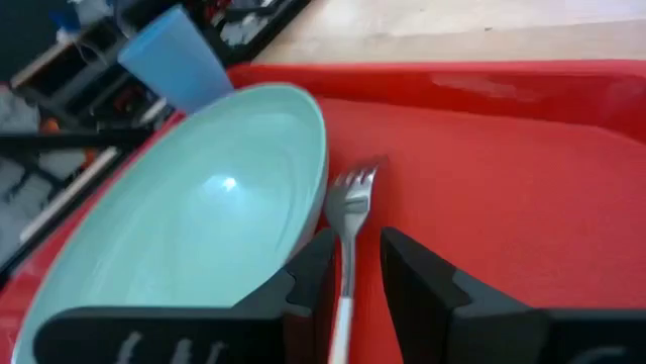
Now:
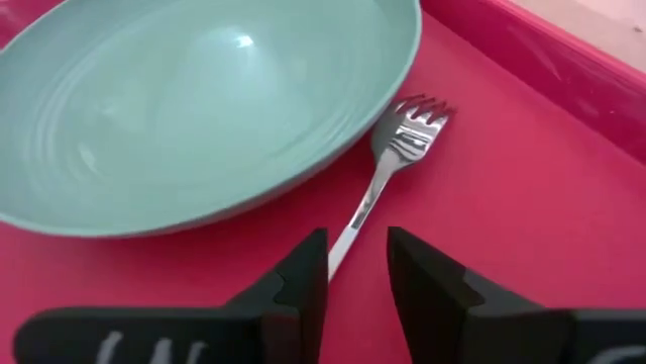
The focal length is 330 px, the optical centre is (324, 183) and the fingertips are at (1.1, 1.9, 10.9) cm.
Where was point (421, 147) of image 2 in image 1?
[369, 200]
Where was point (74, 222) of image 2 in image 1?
out of view
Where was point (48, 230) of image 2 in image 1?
out of view
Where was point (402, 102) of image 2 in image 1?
[339, 173]
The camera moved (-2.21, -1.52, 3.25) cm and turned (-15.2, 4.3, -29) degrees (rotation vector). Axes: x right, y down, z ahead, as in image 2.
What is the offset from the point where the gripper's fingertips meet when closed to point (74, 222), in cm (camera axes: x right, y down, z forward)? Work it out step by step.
Same point in image 1: out of view, so can't triangulate
Depth: about 12.8 cm
Right of the camera: about -9.9 cm
Down from the camera: about 1.5 cm
Offset = (right, down, depth) - fingertips = (-9.9, 1.5, 12.8) - (1.1, 1.9, 10.9) = (-11.0, -0.4, 1.9) cm
Between the fingers? no
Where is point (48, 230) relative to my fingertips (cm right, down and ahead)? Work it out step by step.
Same point in image 1: out of view, so can't triangulate
Depth: about 10.8 cm
Right of the camera: about -9.2 cm
Down from the camera: about 1.5 cm
Offset = (right, down, depth) - fingertips = (-9.2, 1.5, 10.8) - (1.1, 1.9, 10.9) = (-10.3, -0.4, -0.1) cm
Between the fingers? no
